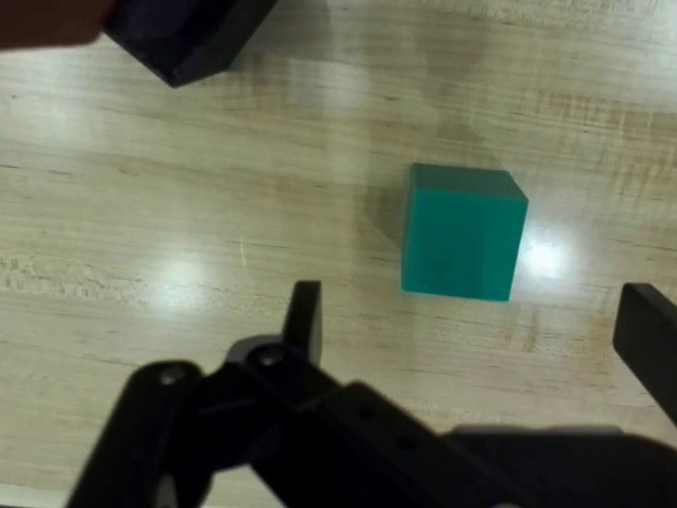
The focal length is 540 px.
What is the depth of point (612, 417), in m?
0.303
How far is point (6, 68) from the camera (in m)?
0.238
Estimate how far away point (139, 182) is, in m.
0.255
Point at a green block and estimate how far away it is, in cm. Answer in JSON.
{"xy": [467, 202], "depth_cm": 20.9}
